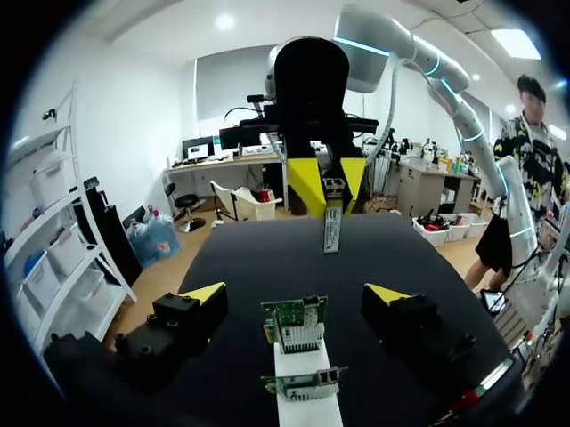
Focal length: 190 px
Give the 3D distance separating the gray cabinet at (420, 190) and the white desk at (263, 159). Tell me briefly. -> About 180.4 centimeters, straight-line.
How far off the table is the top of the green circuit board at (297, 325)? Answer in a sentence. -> Its top is 15.2 centimeters up.
